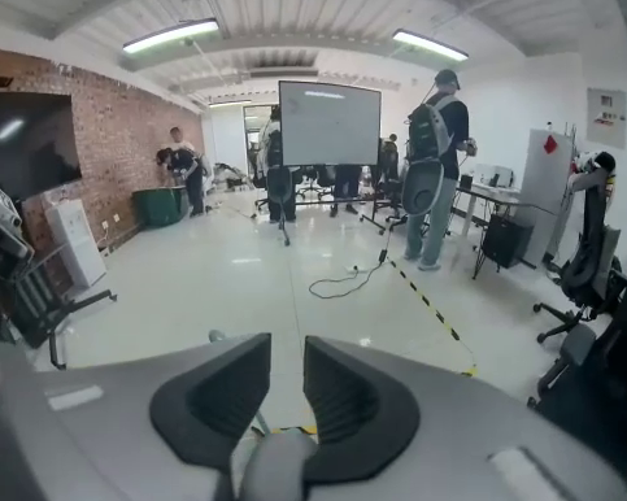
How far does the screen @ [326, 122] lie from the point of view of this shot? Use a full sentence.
The range from the camera to the screen @ [326, 122] is 1.94 m.
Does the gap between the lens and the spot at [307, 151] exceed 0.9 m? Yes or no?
yes
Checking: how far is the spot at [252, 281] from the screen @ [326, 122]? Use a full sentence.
The Euclidean distance from the spot at [252, 281] to the screen @ [326, 122] measures 1.84 m.
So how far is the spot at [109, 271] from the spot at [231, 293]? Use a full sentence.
Going straight from the spot at [109, 271] to the spot at [231, 293] covers 1.62 m.
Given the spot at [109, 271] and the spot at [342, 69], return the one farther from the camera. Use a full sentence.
Of the pair the spot at [109, 271] and the spot at [342, 69], the one farther out is the spot at [342, 69].
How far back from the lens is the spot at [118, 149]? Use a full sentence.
Along the camera's viewing axis, the spot at [118, 149] is 1.86 m out.
